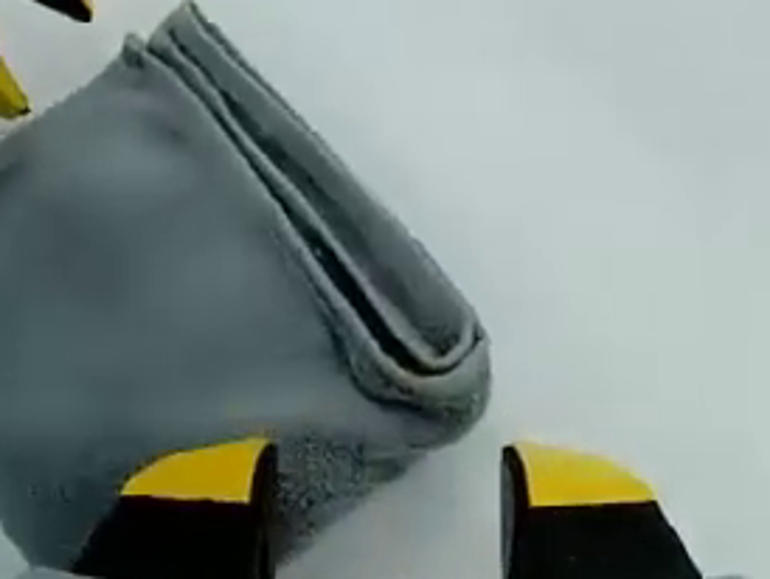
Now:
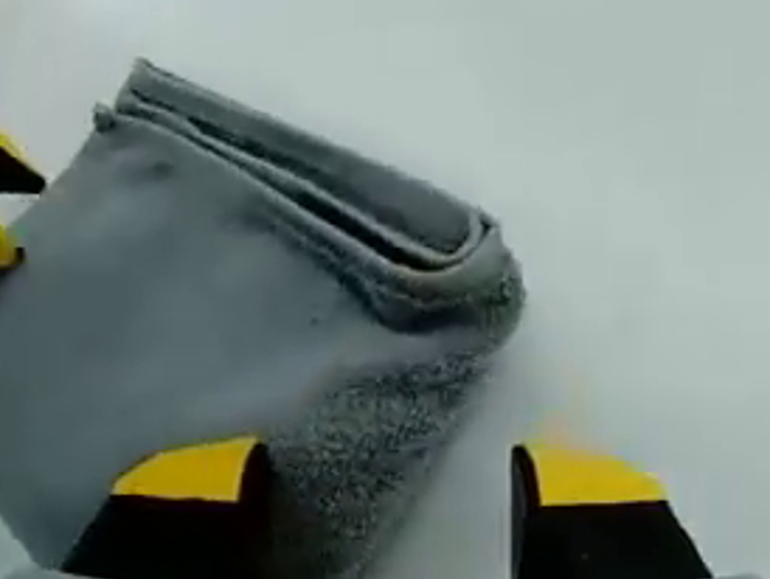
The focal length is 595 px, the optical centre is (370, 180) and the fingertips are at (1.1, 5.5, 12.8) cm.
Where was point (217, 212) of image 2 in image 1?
[225, 205]
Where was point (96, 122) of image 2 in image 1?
[124, 53]
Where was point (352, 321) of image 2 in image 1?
[329, 374]
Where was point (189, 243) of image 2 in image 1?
[192, 227]
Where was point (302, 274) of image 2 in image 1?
[293, 305]
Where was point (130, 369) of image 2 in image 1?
[123, 342]
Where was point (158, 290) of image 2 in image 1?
[152, 268]
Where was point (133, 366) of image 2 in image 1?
[127, 340]
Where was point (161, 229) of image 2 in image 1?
[167, 200]
